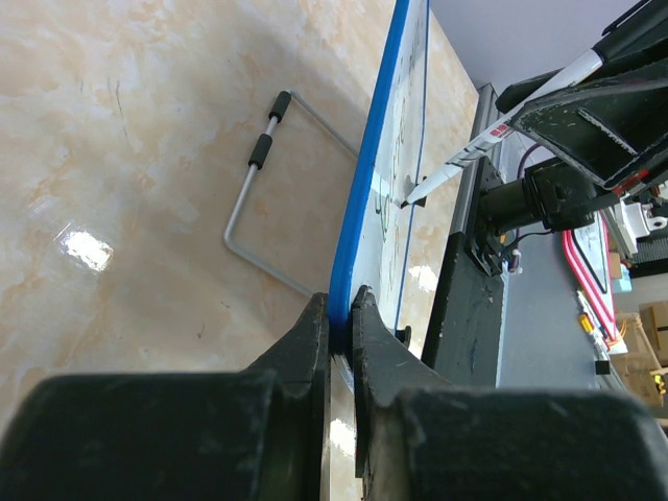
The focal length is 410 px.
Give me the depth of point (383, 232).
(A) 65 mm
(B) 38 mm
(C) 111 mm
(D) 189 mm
D
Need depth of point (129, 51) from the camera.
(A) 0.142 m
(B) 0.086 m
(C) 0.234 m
C
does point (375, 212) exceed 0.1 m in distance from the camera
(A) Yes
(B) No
A
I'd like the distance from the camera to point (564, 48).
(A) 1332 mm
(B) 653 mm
B
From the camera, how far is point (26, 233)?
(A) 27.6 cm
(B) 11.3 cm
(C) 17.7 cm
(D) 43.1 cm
C
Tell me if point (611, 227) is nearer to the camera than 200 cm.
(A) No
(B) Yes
B
